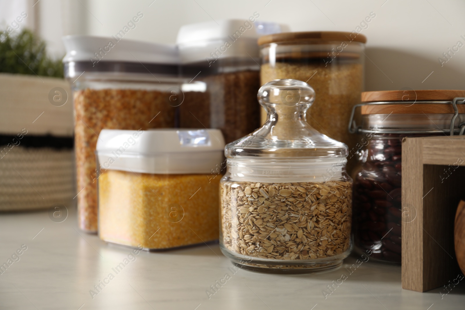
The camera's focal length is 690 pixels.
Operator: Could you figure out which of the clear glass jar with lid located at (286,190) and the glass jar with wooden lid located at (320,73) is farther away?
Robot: the glass jar with wooden lid
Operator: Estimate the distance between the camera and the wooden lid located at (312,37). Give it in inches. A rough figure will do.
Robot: 24 inches
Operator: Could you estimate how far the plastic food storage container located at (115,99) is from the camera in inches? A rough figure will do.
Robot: 27 inches
